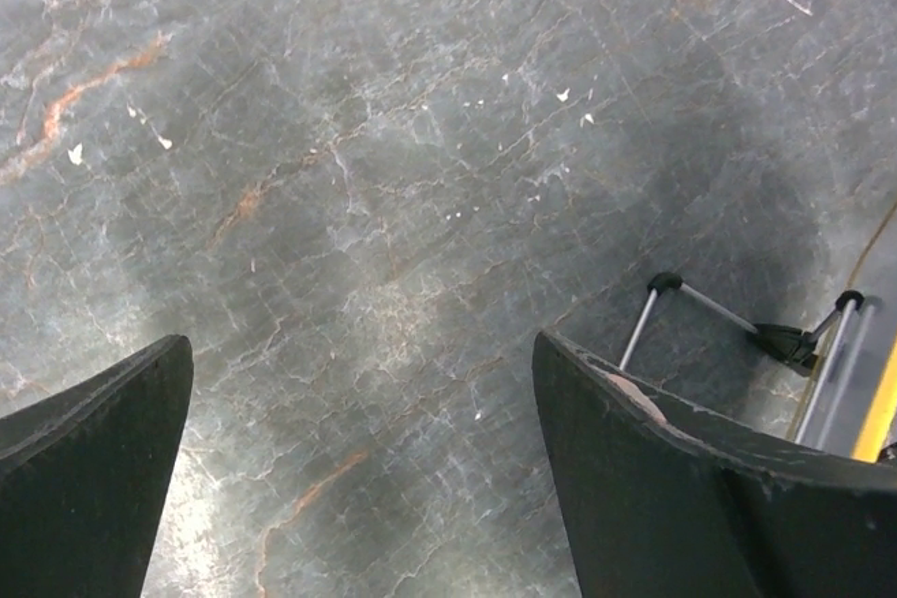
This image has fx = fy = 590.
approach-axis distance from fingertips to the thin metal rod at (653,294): 0.18m
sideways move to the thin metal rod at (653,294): right by 0.21m
